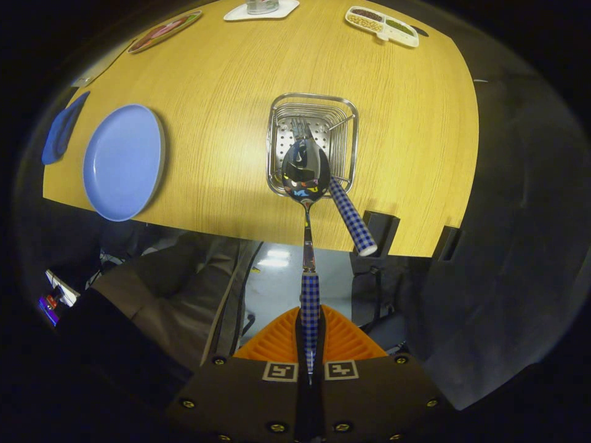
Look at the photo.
In the actual world, the fork @ (351, 219) is how far from the spot at (450, 224)? Tell me briefly.

About 293 mm.

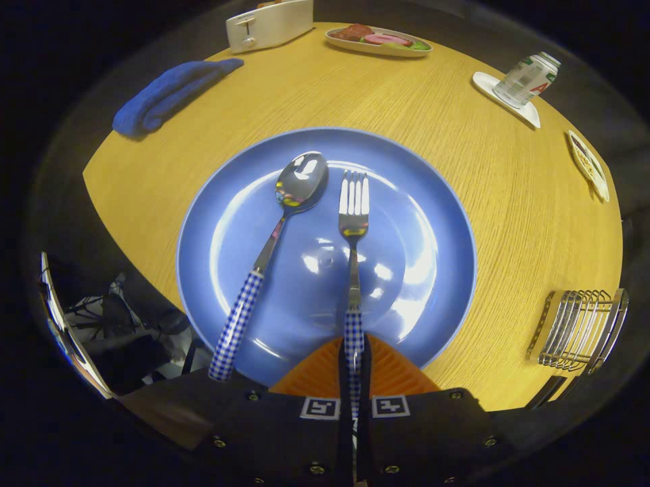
In the actual world, the spot at (221, 145) is how far from the blue plate @ (433, 223)? Tell me briefly.

About 211 mm.

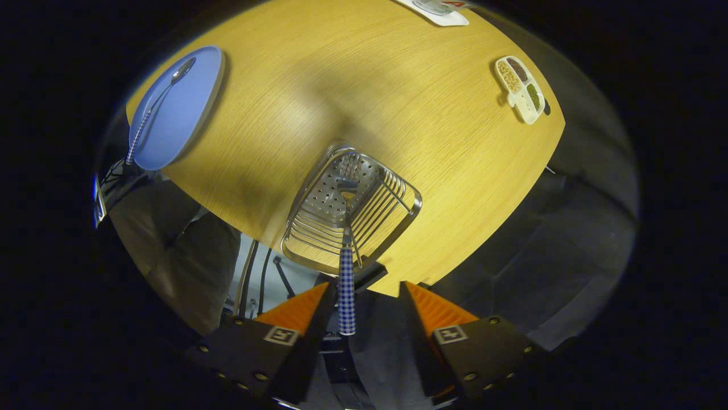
In the actual world, the fork @ (346, 267) is how far from the spot at (422, 194)? Tell me briefly.

About 165 mm.

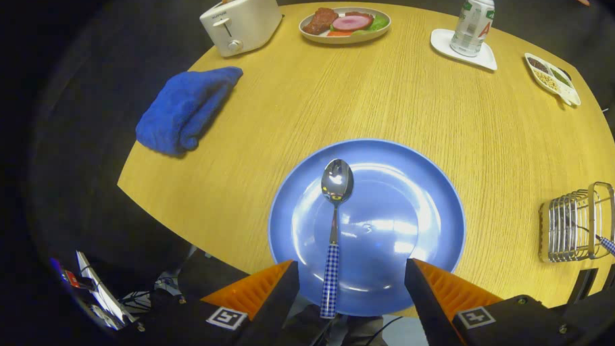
In the actual world, the spot at (301, 171) is how far from the spoon @ (333, 231)? Tell me briefly.

About 80 mm.

